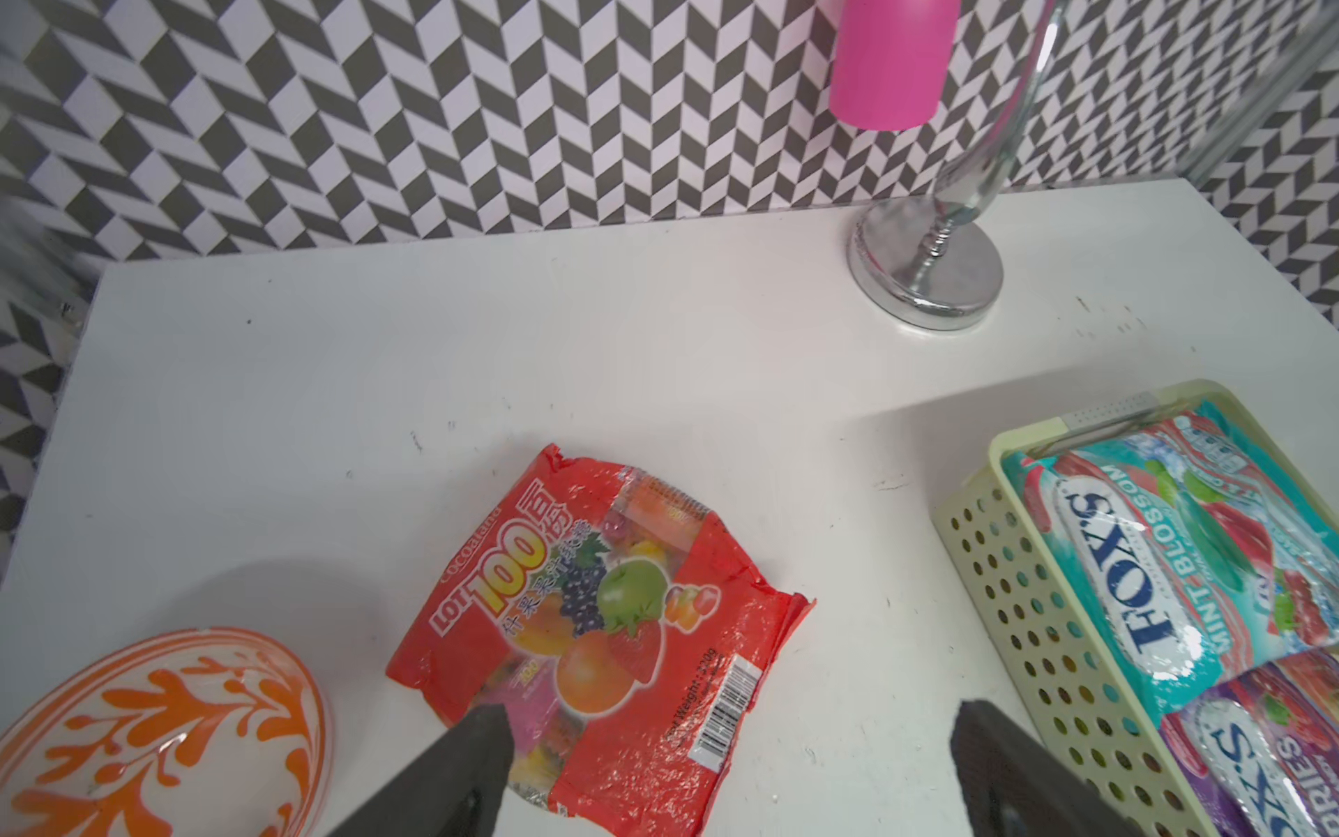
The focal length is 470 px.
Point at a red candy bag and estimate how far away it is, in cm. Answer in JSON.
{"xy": [602, 614], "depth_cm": 24.1}
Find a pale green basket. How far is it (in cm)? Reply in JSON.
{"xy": [1099, 734], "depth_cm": 24.1}
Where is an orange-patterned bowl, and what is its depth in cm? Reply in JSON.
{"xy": [178, 739], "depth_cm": 21.2}
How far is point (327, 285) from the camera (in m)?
0.37
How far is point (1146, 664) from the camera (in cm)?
23.6
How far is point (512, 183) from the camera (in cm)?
38.7
